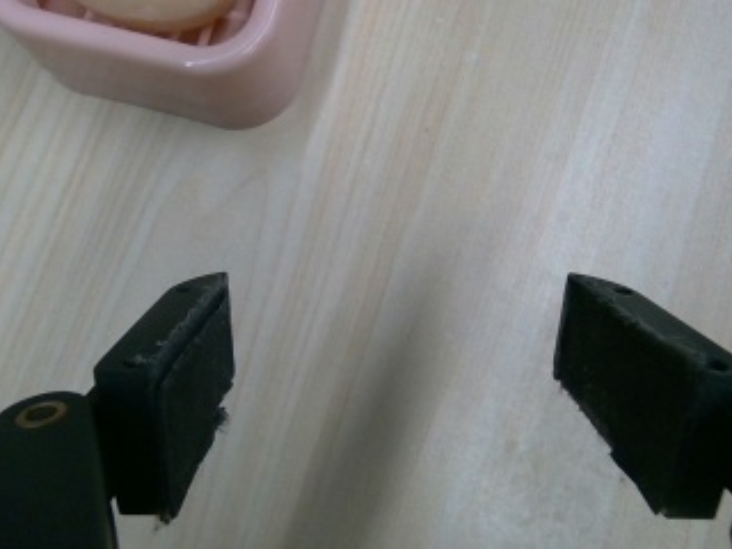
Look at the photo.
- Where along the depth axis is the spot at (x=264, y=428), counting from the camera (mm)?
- Around 147 millimetres
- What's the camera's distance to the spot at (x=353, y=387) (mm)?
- Around 149 millimetres
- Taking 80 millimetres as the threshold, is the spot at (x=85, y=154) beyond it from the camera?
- Yep
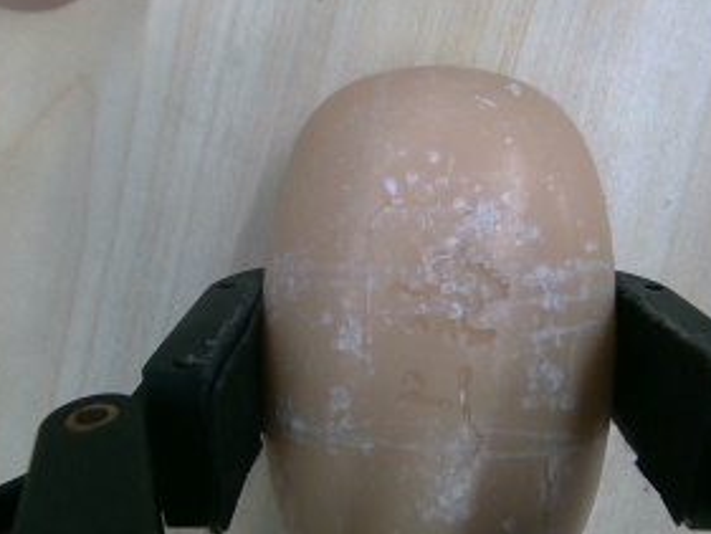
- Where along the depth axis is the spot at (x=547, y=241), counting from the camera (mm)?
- Around 75 millimetres
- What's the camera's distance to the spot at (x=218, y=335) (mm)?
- Around 75 millimetres
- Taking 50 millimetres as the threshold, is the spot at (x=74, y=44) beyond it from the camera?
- Yep
